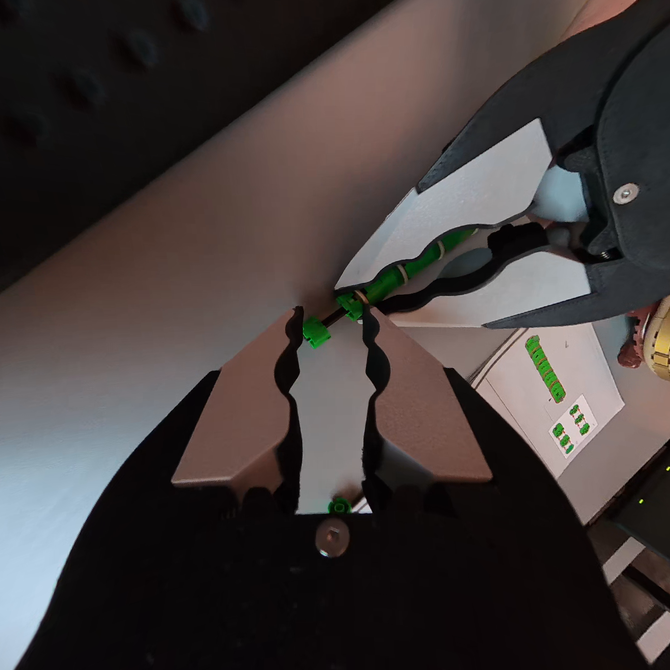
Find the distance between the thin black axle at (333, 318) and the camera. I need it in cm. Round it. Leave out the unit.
16
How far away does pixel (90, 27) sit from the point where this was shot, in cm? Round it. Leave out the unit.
9
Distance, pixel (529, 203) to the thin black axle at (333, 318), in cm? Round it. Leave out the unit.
10
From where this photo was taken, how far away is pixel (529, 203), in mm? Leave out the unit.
101
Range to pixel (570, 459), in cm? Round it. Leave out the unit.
28
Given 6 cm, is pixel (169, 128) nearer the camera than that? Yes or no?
no
